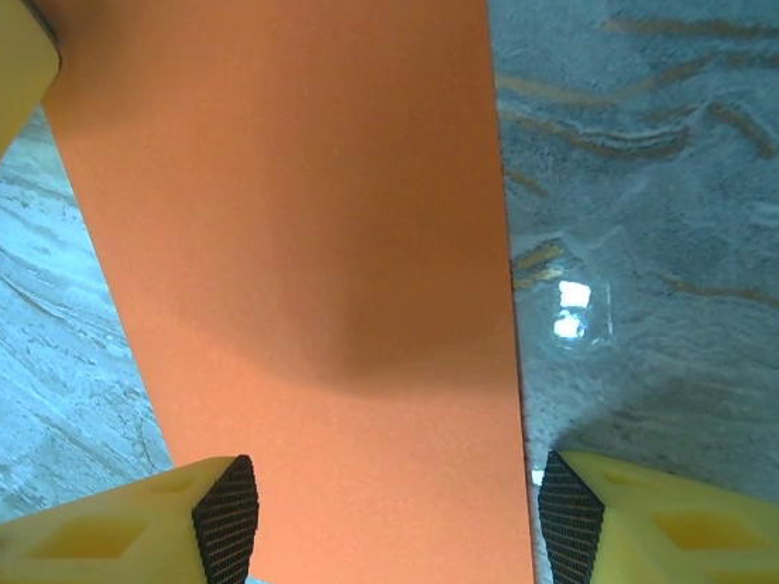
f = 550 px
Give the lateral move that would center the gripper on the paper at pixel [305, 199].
1.5 cm to the left
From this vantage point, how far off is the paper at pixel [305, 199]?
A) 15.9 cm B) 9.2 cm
B
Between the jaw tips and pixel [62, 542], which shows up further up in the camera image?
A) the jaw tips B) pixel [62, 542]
A
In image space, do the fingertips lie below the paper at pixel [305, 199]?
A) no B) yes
B
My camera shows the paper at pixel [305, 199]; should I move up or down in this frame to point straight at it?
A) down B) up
B
